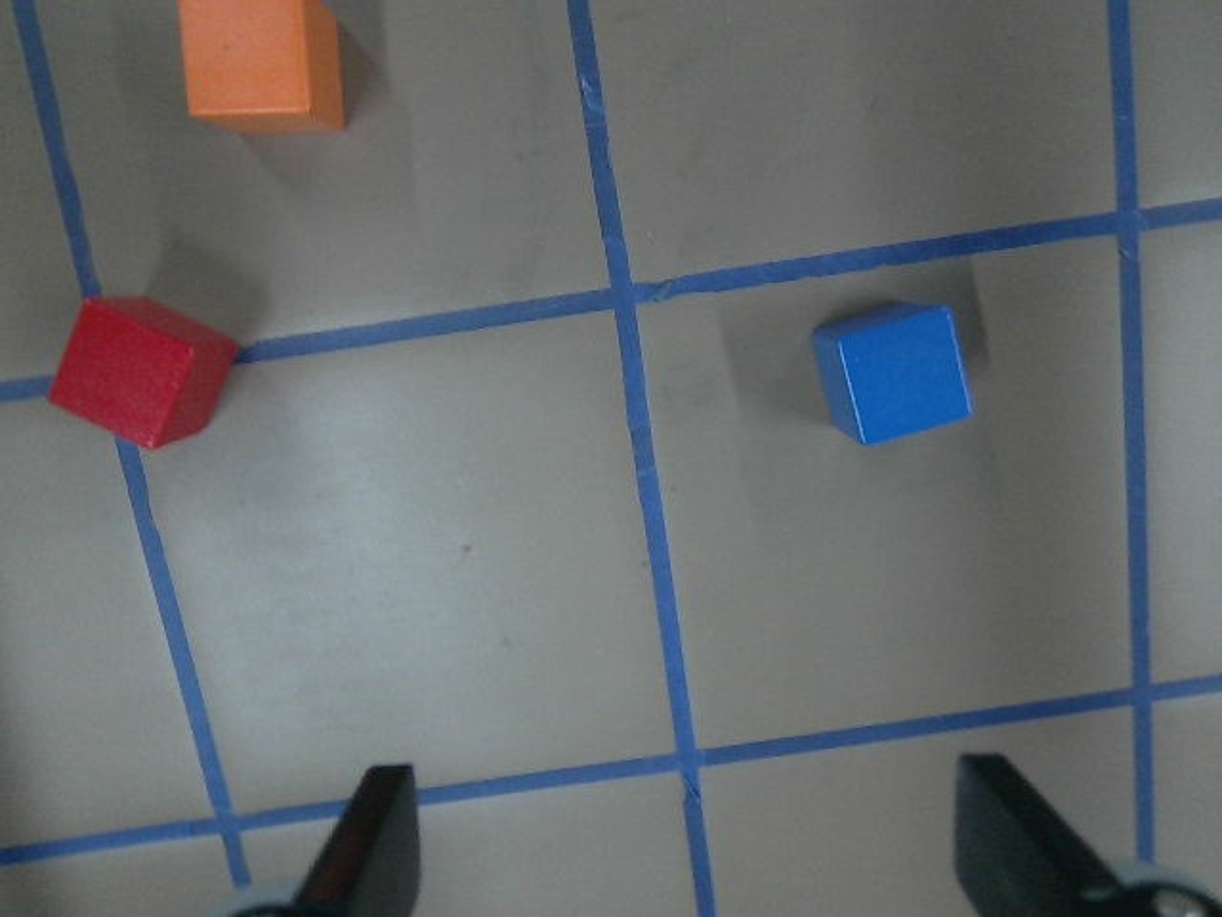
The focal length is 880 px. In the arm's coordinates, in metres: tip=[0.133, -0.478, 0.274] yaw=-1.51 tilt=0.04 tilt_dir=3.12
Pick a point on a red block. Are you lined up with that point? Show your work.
Red block: pixel (138, 373)
Spot straight below the gripper: (643, 500)
Gap right in the image ≈ -0.214 m
Gap up in the image ≈ 0.068 m
Image right, in the arm's axes = (cos(yaw), sin(yaw)) = (cos(-1.51), sin(-1.51)) = (0.061, -0.998)
Image up, in the arm's axes = (-sin(yaw), cos(yaw)) = (0.998, 0.061)
Move = gap right * image right + gap up * image up = -0.214 * (0.061, -0.998) + 0.068 * (0.998, 0.061) = (0.055, 0.218) m
Goal = tip + move = (0.133, -0.478) + (0.055, 0.218) = (0.188, -0.260) m
Distance to move = sqrt(0.055^2 + 0.218^2) = 0.225 m
Lined up (within 0.02 m)? 0.225 >= 0.02, so no
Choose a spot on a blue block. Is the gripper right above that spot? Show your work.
Blue block: pixel (892, 373)
Spot straight below the gripper: (643, 500)
Gap right in the image ≈ 0.105 m
Gap up in the image ≈ 0.063 m
Image right, in the arm's axes = (cos(yaw), sin(yaw)) = (cos(-1.51), sin(-1.51)) = (0.061, -0.998)
Image up, in the arm's axes = (-sin(yaw), cos(yaw)) = (0.998, 0.061)
Move = gap right * image right + gap up * image up = 0.105 * (0.061, -0.998) + 0.063 * (0.998, 0.061) = (0.069, -0.101) m
Goal = tip + move = (0.133, -0.478) + (0.069, -0.101) = (0.202, -0.579) m
Distance to move = sqrt(0.069^2 + (-0.101)^2) = 0.122 m
Lined up (within 0.02 m)? 0.122 >= 0.02, so no
